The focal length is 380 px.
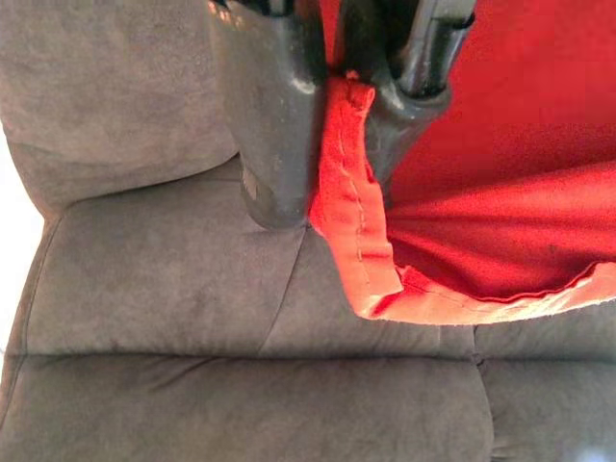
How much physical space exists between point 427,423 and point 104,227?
0.53m

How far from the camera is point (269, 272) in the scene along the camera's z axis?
52.3 centimetres

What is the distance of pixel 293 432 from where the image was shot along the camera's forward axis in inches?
18.62

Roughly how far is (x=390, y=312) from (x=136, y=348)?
0.47 metres

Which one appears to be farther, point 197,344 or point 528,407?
point 528,407

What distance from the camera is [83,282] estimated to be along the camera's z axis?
45.3 centimetres

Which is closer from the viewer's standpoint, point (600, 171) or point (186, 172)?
point (600, 171)

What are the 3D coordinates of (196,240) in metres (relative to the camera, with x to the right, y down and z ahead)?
(-0.145, 0.014, 0.484)

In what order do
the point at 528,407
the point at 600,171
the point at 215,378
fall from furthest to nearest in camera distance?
the point at 528,407 > the point at 215,378 > the point at 600,171

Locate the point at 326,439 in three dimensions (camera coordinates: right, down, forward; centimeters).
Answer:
(2.0, 26.9, 48.6)

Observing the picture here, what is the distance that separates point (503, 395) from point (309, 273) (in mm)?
440

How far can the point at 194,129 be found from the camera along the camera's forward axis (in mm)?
443

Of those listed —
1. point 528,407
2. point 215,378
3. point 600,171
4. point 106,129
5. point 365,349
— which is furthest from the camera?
point 528,407

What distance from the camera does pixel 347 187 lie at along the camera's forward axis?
6.0cm

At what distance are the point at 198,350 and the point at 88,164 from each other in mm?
266

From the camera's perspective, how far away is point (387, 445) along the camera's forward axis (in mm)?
521

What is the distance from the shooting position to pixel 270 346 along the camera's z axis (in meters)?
0.52

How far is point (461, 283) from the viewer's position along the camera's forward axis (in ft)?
0.28

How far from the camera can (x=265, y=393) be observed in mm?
482

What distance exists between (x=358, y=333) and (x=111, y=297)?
0.34 m

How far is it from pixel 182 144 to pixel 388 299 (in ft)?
1.42

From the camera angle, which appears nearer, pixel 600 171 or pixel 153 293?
pixel 600 171

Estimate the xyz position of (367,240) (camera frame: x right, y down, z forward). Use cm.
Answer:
(1.0, 0.2, 6.6)
